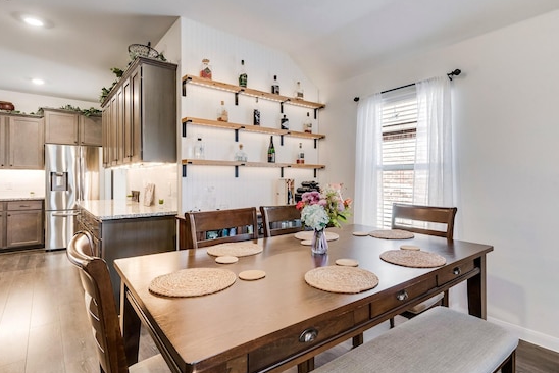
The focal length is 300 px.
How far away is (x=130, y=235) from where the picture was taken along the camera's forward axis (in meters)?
2.83

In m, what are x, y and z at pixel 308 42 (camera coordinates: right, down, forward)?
(0.34, -1.67, 3.37)

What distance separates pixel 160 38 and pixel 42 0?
1.04 m

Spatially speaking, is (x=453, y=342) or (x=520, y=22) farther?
(x=520, y=22)

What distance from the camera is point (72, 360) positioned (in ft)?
7.01

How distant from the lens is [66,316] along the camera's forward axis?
9.18 feet

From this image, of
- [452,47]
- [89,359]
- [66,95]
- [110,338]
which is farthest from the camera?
[66,95]

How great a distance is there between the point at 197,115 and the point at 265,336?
268cm

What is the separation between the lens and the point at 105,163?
489cm

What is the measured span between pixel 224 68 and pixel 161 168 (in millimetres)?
1409

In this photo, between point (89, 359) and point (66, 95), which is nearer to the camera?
point (89, 359)

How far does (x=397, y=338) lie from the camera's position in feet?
4.33

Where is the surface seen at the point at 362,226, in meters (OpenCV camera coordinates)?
(0.70, 0.34, 2.46)

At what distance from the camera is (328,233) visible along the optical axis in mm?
2089

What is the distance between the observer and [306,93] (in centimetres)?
393

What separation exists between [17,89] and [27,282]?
11.9 feet

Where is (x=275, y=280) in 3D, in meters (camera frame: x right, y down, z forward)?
(-0.01, 0.38, 1.21)

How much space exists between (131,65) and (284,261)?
279 centimetres

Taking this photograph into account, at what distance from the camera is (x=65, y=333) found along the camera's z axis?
249 centimetres

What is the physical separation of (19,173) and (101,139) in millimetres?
1534

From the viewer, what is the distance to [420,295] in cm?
129

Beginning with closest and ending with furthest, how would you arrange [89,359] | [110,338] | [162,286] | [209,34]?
[110,338] < [162,286] < [89,359] < [209,34]
